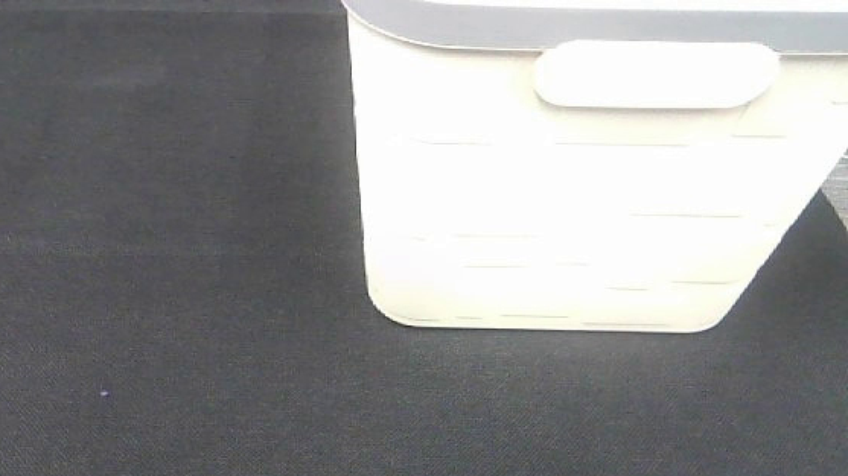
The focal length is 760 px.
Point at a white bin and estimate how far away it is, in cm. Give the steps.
Location: (589, 183)
Edges: (358, 166), (833, 166)
Size in the image = 833 - 358 = 475 px
Real size ~ 21.0 cm
Distance = focal length * real size / size in the image = 760 * 21.0 / 475 = 33.6 cm
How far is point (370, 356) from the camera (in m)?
0.440
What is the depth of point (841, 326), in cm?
45.7
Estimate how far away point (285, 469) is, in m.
0.395
